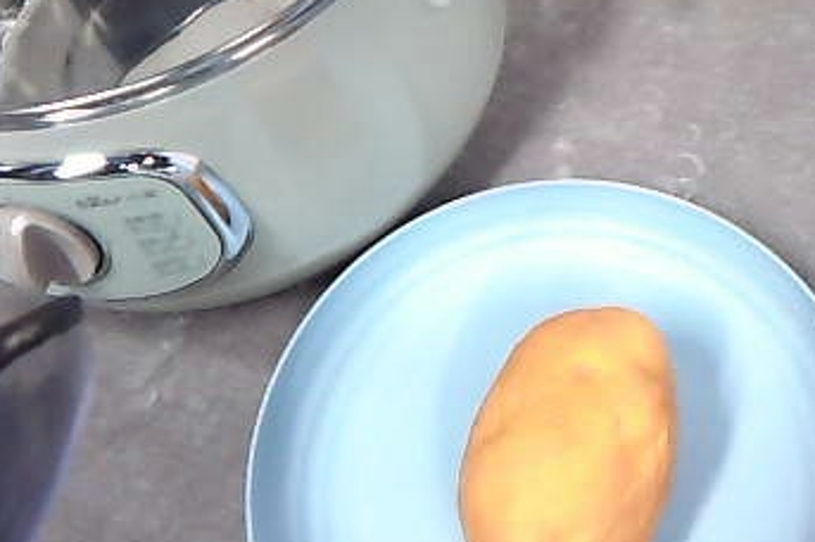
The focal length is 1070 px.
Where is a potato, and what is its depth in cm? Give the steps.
Position in the image: (569, 464)
Opposite edges: (474, 428), (669, 489)
Size in pixels = √((669 − 474)² + (489 − 428)²) = 204 px
Physical size ≈ 6.0 cm
Depth = focal length × physical size ÷ size in pixels = 1070 × 6.0 ÷ 204 = 31.5 cm
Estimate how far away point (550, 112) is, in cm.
45.9
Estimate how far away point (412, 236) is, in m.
0.403
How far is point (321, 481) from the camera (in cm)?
37.0
